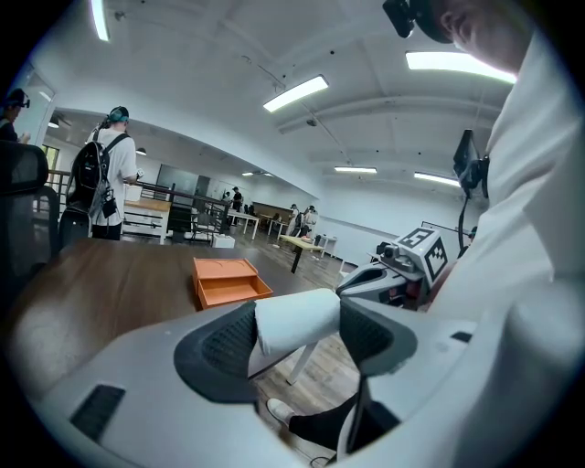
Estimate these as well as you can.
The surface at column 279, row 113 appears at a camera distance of 9.4 feet.
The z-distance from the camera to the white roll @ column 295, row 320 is 0.3 feet.
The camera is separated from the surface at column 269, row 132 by 11.1 feet.
